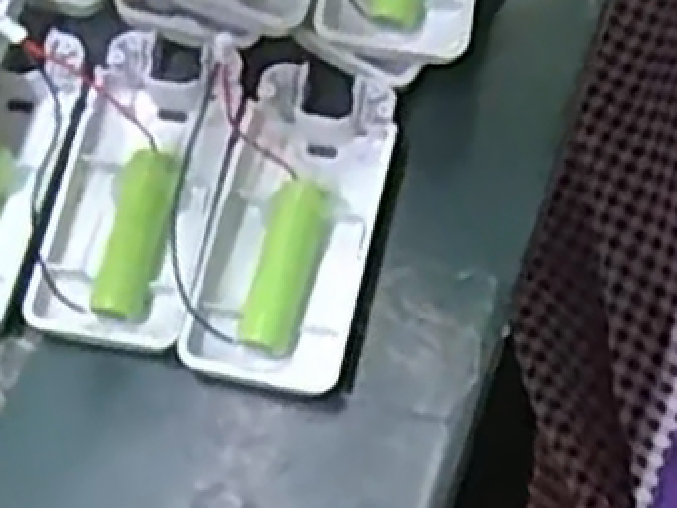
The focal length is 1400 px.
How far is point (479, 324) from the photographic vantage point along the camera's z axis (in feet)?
1.30

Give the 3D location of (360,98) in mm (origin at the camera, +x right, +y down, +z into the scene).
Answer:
(7, -46, 412)

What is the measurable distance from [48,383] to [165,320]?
40 millimetres

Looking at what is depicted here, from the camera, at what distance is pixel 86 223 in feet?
1.38

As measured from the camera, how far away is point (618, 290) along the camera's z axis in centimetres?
62.7

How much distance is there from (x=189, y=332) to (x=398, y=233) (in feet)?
0.22

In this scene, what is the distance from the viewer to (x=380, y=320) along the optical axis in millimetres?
402

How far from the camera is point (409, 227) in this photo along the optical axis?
411 mm

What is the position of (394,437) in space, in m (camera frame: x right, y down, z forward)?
(0.015, 0.050, 0.389)

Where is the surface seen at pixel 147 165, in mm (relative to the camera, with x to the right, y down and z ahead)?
(-55, -26, 411)

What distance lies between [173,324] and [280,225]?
1.60 inches

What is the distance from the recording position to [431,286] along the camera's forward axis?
0.41m

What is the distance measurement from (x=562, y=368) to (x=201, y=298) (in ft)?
0.89

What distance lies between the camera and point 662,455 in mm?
597

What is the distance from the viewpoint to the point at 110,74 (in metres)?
0.42

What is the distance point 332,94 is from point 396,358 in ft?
0.28

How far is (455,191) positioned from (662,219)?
234 mm

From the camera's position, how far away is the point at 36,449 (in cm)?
40.1
